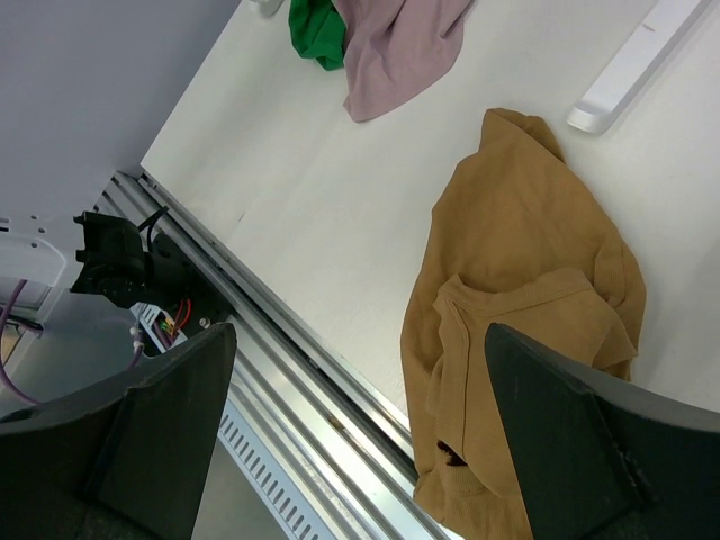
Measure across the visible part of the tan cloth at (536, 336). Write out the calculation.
Real size: about 17.6 cm
Edge pixels: (410, 303), (629, 360)
Size in pixels = sqrt((629 - 410)^2 + (360 - 303)^2) = 226 px
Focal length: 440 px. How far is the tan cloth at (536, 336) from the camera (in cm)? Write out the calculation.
Distance = focal length * real size / size in pixels = 440 * 17.6 / 226 = 34.3 cm
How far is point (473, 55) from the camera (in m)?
0.456
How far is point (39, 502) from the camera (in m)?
0.061
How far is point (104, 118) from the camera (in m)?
0.696
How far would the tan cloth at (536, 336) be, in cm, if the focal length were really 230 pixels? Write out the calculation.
Distance = focal length * real size / size in pixels = 230 * 17.6 / 226 = 17.9 cm
